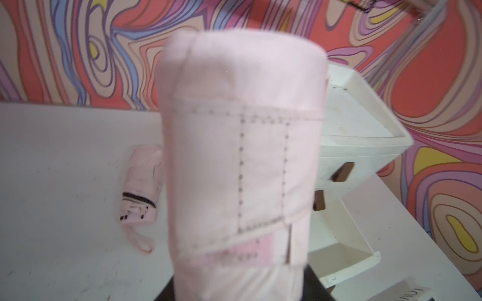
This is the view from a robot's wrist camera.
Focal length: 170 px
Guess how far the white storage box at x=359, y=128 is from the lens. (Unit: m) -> 0.276 metres, roughly.
